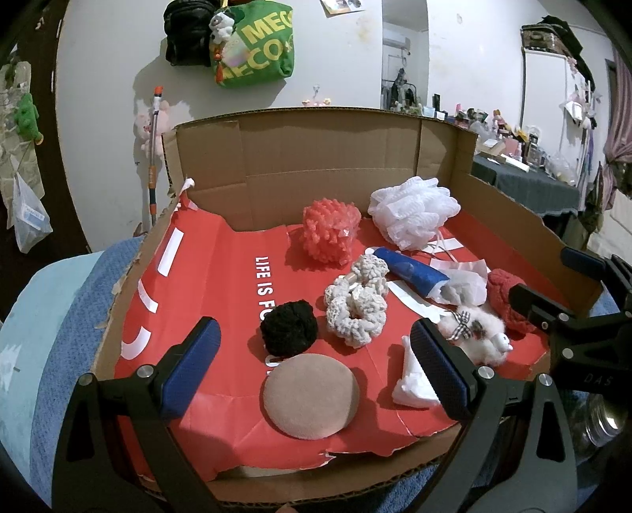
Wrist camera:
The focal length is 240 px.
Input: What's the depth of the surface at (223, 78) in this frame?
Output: 0.698 metres
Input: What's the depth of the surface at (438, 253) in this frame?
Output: 0.250 metres
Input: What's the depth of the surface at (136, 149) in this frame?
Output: 0.848 metres
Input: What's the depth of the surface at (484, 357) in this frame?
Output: 0.127 metres
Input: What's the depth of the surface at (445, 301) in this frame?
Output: 0.181 metres
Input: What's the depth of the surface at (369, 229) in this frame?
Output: 0.283 metres
